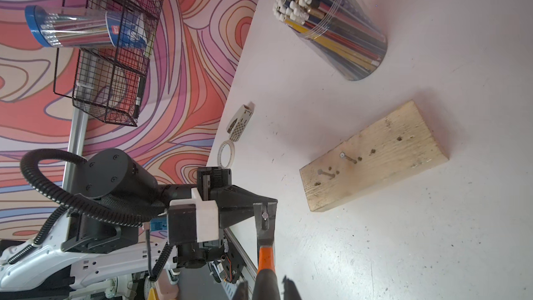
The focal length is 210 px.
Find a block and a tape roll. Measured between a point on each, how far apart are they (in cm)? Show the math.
Block: at (375, 157), depth ≈ 30.5 cm
Tape roll: at (226, 154), depth ≈ 67.9 cm
Offset across the image ≈ 29.1 cm
Depth offset = 67.9 - 30.5 = 37.4 cm
Straight-line distance = √(offset across the image² + depth offset²) = √(29.1² + 37.4²) = 47.4 cm
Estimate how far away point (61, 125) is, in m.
0.527
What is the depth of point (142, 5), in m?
0.471
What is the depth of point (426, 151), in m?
0.261
